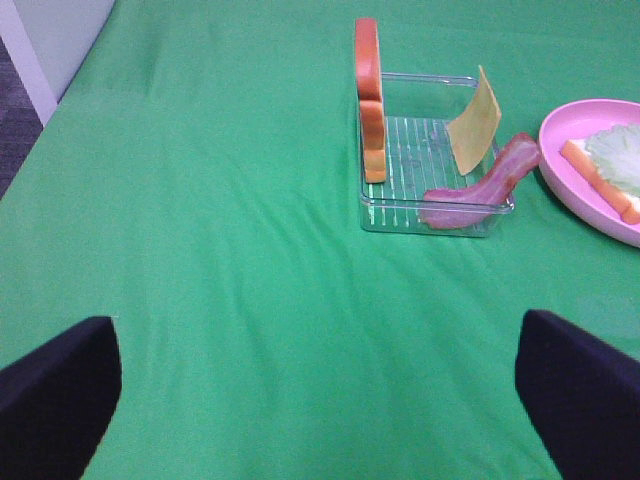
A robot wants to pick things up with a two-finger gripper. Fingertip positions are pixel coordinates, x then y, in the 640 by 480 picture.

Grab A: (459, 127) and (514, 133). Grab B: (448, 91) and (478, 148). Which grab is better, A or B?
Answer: A

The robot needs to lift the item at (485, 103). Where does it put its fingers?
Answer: [[460, 91], [492, 146]]

